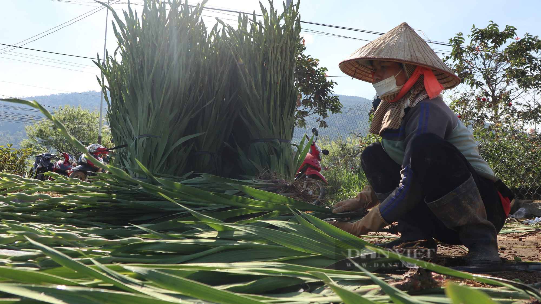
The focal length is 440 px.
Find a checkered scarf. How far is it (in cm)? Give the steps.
Position in the image: (397, 107)
Edge pixels: (372, 132), (424, 77)
Size in the image = sqrt((424 - 372)**2 + (132 - 77)**2) = 76 px
Actual size ~ 28.2 cm
Distance = focal length * actual size / size in the image = 440 * 28.2 / 76 = 163.3 cm
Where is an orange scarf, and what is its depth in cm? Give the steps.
Position in the image: (427, 81)
Edge pixels: (389, 101), (437, 79)
Size in the image = sqrt((437 - 389)**2 + (101 - 79)**2) = 53 px
Actual size ~ 18.8 cm
Distance = focal length * actual size / size in the image = 440 * 18.8 / 53 = 156.1 cm
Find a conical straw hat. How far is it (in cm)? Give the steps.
Position in the image: (397, 52)
Edge pixels: (340, 62), (459, 78)
Size in the image = sqrt((459 - 340)**2 + (78 - 62)**2) = 120 px
Actual size ~ 44.5 cm
Distance = focal length * actual size / size in the image = 440 * 44.5 / 120 = 163.2 cm
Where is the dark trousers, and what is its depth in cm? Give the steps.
Position in the image: (431, 180)
Edge pixels: (362, 153), (504, 215)
Size in the image = sqrt((504 - 362)**2 + (215 - 153)**2) = 155 px
Actual size ~ 51.9 cm
Distance = focal length * actual size / size in the image = 440 * 51.9 / 155 = 147.3 cm
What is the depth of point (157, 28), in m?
2.20
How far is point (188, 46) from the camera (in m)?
2.27
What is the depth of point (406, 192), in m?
1.41
